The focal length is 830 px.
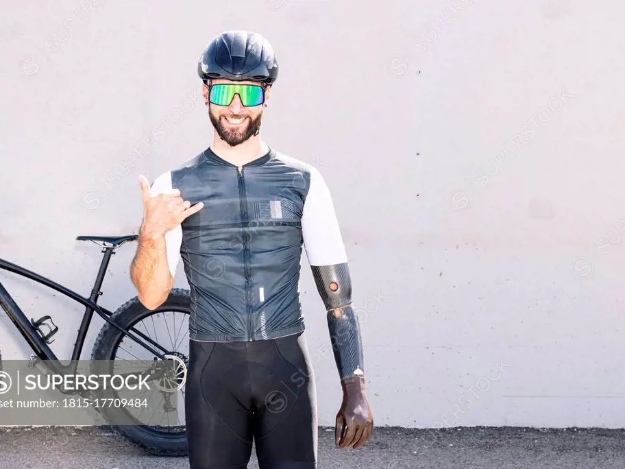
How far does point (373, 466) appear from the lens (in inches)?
198

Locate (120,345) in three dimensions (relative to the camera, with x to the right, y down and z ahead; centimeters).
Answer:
(-122, 70, 528)

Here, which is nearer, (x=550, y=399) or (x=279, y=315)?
(x=279, y=315)

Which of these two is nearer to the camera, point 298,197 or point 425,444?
point 298,197

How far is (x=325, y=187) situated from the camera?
3.04 meters

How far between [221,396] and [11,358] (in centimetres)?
341

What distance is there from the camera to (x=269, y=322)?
2821 millimetres

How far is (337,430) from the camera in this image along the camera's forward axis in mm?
2767

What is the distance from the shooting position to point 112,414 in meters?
5.09

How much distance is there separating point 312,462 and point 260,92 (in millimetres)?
1287

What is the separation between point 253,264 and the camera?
9.25 ft

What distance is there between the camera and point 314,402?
2.90m

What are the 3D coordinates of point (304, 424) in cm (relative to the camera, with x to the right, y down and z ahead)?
(-3, 65, 282)

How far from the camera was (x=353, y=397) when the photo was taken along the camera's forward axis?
9.08 feet

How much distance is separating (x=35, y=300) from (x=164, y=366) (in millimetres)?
1213

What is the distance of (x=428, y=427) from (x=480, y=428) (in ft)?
1.16

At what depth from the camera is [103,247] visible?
5234mm

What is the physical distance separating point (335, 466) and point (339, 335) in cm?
242

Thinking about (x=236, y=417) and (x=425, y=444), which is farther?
(x=425, y=444)

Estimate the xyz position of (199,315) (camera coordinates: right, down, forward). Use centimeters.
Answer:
(-39, 28, 285)

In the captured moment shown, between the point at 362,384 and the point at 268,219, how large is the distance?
0.65 meters
